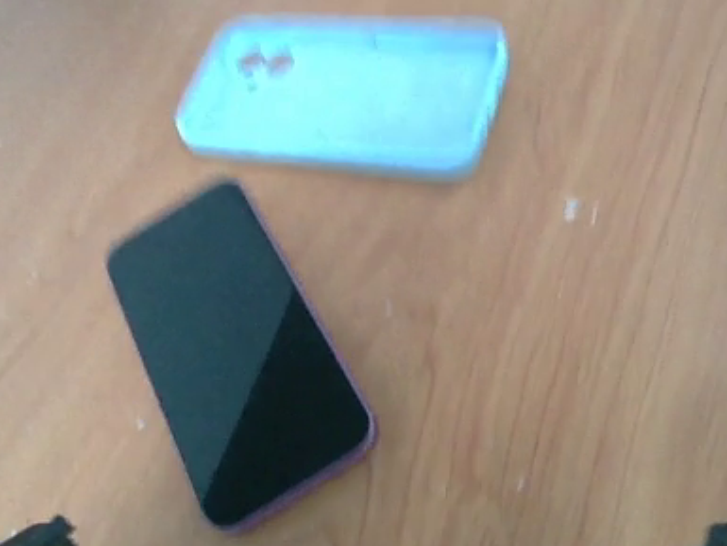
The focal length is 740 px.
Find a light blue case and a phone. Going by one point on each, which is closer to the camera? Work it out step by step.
Light blue case: at (371, 95), depth ≈ 33.6 cm
Phone: at (265, 412), depth ≈ 27.3 cm
Compare the depths: 27.3 < 33.6
Closer to the camera: phone
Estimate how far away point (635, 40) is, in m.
0.32
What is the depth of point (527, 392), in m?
0.26
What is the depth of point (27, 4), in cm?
45.6
